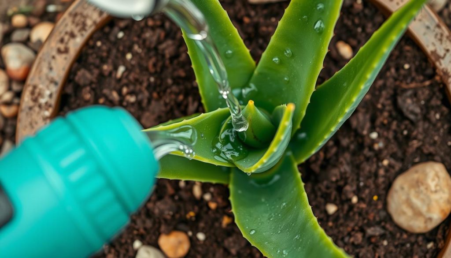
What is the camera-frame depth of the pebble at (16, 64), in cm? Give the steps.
Edge pixels: (18, 42), (18, 80)
Real span across the line of sight ≈ 2.4 cm
Span in the image = 80 - 42 = 38 px
Focal length ≈ 960 px
Distance from the camera = focal length * real span / span in the image = 960 * 2.4 / 38 = 60.6 cm
